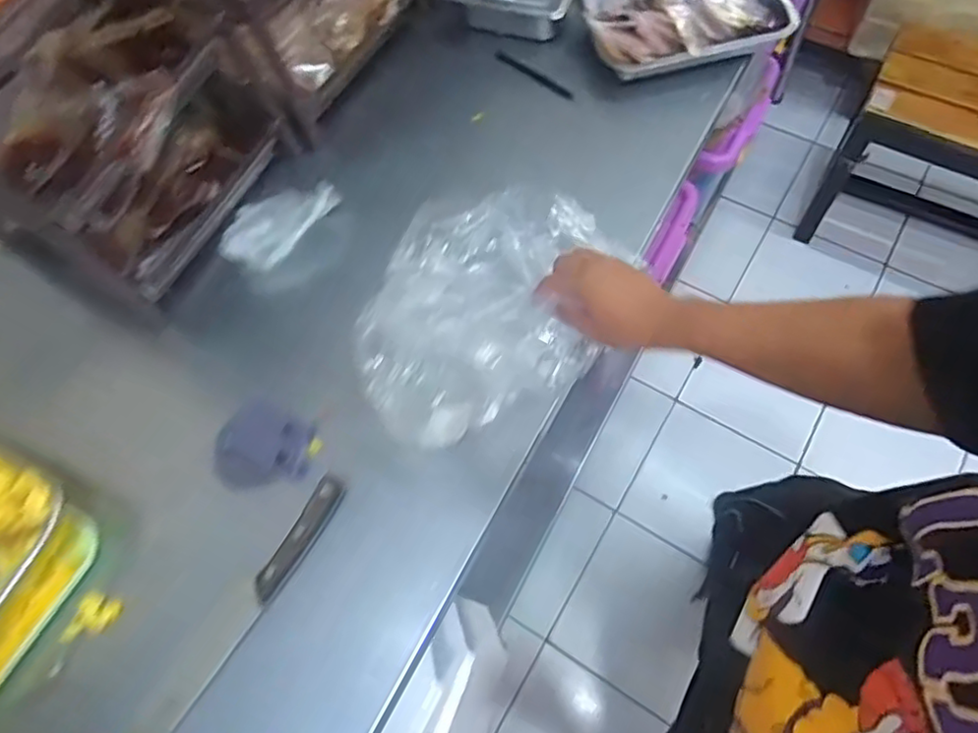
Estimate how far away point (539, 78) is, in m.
0.830
